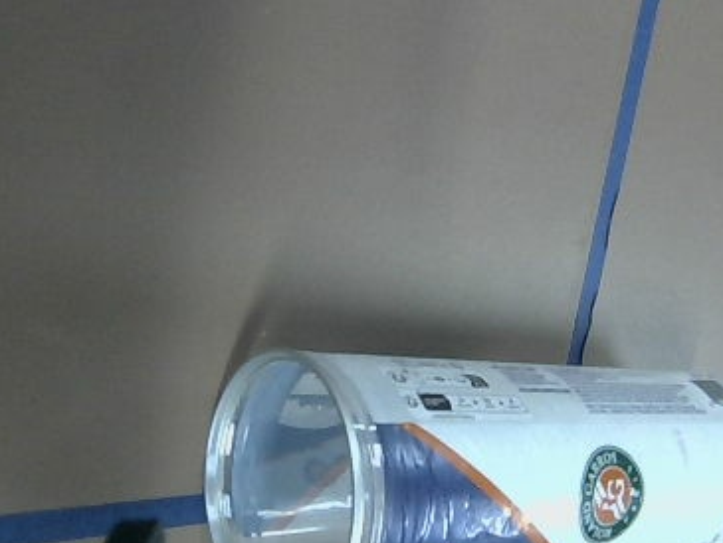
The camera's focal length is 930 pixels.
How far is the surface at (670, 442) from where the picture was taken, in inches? 11.6 in
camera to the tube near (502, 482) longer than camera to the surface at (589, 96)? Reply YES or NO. NO
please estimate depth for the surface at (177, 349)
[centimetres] 26.6 cm
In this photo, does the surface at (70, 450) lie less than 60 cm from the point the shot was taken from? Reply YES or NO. YES
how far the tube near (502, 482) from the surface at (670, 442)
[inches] 3.1 in
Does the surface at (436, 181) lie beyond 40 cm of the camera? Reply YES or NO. NO
